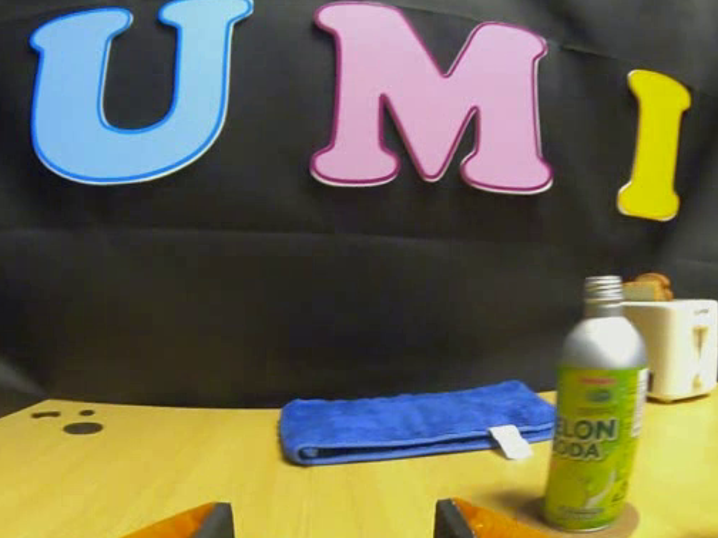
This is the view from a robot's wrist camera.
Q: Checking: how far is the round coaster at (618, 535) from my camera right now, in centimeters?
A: 21.4 cm.
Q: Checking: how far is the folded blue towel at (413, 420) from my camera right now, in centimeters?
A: 49.3 cm.
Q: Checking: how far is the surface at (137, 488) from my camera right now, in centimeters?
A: 32.8 cm.
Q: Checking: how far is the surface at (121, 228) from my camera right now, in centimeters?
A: 58.0 cm.
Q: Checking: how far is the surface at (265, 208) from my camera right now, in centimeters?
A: 60.6 cm.
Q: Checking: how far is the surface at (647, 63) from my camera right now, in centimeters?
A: 65.3 cm.
